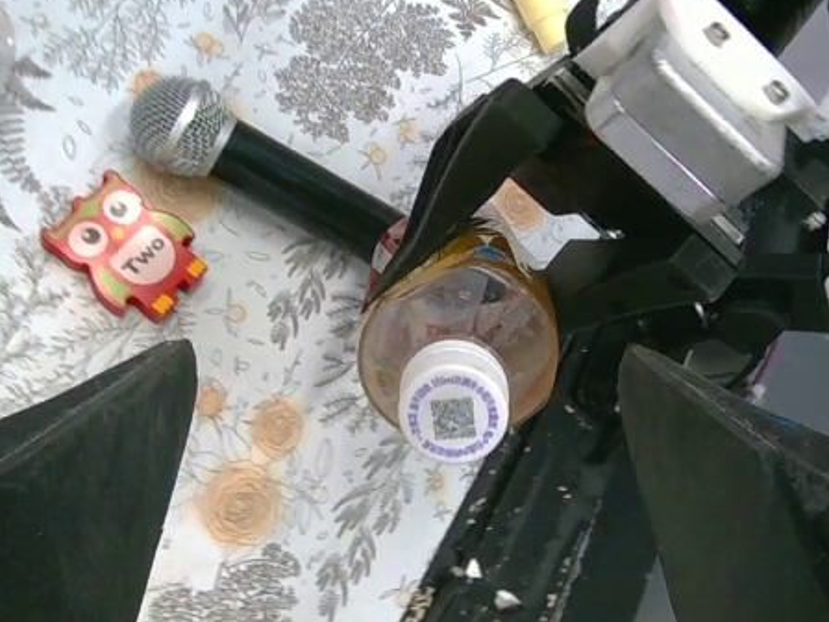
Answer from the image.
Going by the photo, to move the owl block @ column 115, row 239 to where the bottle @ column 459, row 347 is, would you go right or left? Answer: right
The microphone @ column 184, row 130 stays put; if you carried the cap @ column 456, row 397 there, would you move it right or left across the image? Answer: left
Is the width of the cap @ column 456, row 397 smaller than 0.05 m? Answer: yes
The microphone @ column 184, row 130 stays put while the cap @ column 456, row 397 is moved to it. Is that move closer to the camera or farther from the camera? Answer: farther
